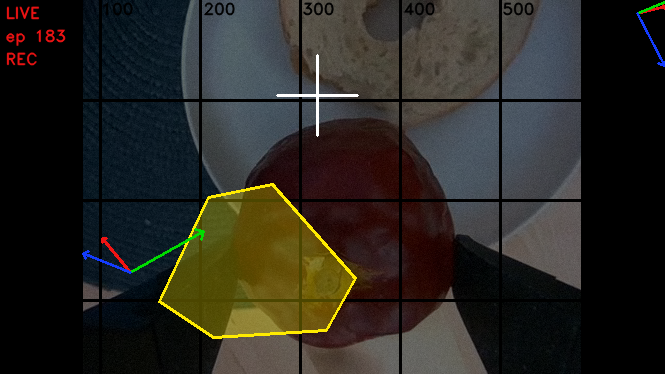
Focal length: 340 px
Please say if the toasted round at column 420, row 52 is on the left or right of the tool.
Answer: right
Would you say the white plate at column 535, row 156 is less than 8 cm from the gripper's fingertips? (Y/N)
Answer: N
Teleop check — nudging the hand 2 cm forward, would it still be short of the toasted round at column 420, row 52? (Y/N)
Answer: Y
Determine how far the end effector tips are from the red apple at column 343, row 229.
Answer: around 2.7 cm
